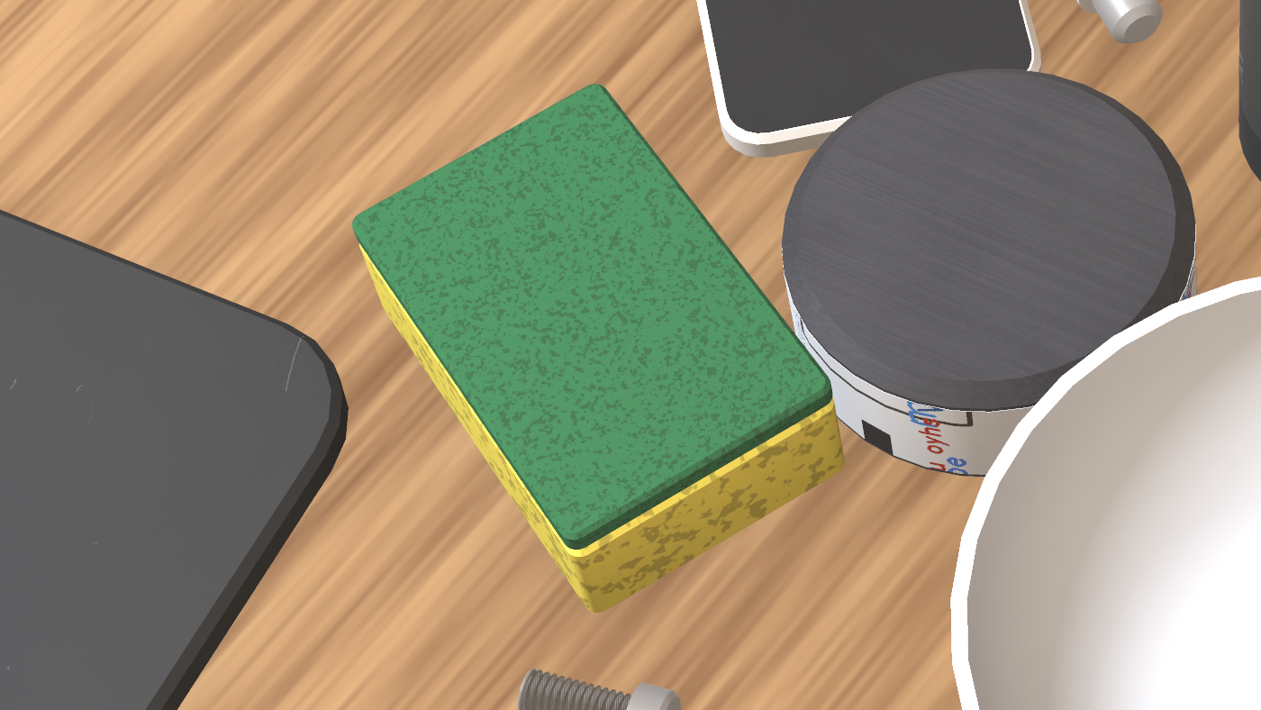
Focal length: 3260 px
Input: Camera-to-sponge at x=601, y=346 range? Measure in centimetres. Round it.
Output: 67 cm
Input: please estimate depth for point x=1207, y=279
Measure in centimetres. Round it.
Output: 69 cm
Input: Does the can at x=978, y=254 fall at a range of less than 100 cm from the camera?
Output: yes
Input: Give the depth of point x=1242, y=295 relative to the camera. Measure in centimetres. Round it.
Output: 63 cm
